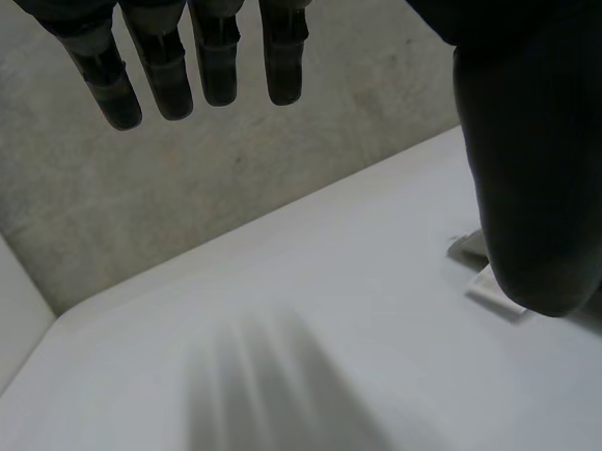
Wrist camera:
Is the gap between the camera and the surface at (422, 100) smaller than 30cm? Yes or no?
No.
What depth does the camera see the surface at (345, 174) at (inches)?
About 27.7in.
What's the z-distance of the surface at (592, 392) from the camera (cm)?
About 17.7cm.
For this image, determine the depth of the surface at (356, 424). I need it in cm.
About 20.7cm.
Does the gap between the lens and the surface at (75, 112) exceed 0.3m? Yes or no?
Yes.
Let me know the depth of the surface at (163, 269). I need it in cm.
About 61.5cm.
